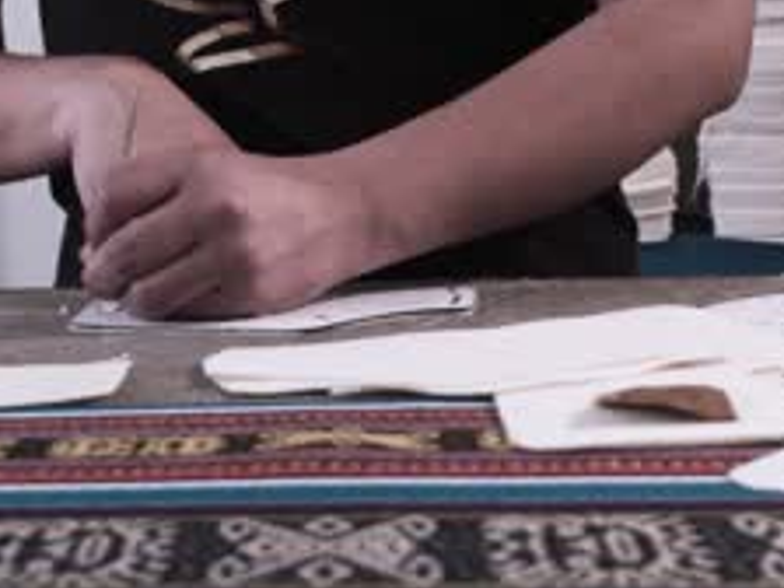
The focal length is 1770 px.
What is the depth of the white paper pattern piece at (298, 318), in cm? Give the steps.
Endpoints: (69, 320), (476, 305)
Physical span: about 20.1 cm
Span in pixels = sqrt((476 - 69)^2 + (320 - 305)^2) = 407 px
Depth = focal length * physical span / span in pixels = 1770 * 20.1 / 407 = 87.4 cm
